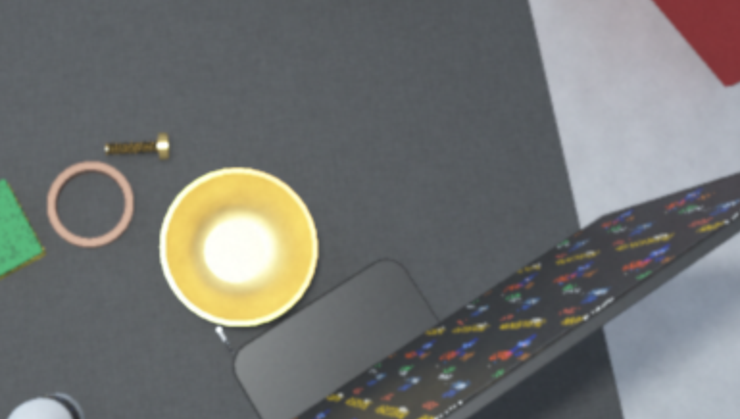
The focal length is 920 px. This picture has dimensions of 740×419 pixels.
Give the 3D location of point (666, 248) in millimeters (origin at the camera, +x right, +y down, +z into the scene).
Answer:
(194, 25, 663)

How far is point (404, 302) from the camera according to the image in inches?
40.65

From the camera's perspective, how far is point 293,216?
994 millimetres

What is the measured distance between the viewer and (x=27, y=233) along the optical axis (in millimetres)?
931

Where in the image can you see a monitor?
(418, 373)

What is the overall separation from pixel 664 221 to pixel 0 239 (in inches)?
24.74

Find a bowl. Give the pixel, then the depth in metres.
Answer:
(239,246), 1.008 metres

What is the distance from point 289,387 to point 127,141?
0.319m

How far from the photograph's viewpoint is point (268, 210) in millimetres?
1008

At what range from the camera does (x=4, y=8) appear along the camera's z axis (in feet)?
3.257

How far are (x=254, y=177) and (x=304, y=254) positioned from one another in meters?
0.097

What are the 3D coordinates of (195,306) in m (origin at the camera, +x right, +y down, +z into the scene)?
(-0.179, 0.100, 0.938)

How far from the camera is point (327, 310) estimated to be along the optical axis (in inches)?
39.87

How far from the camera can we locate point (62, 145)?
0.985m

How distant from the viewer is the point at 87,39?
3.309 ft
